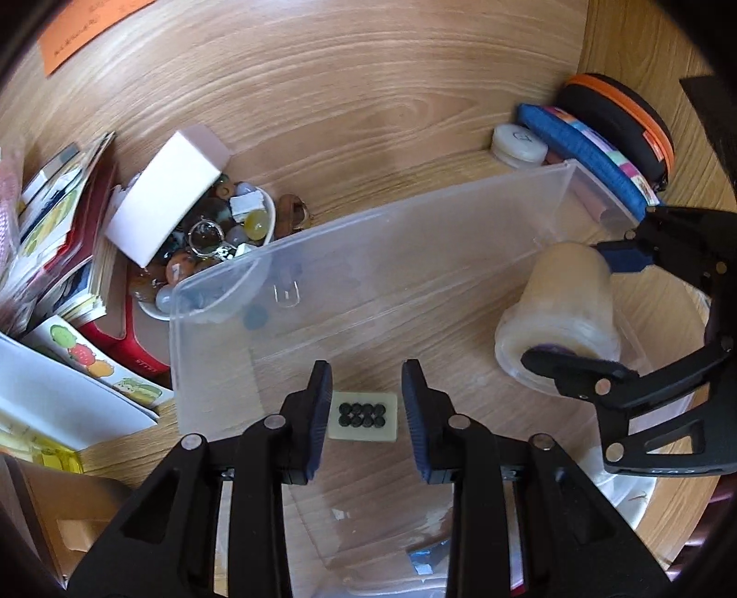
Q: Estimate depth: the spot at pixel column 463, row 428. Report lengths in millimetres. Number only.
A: 75
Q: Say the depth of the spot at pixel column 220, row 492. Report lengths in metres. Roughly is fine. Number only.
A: 0.06
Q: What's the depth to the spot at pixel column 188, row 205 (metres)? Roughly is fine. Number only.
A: 0.12
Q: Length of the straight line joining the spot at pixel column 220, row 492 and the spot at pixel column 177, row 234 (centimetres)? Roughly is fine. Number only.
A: 14
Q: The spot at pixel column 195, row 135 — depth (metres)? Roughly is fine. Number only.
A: 0.11
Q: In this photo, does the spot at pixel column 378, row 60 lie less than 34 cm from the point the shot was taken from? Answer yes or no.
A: yes
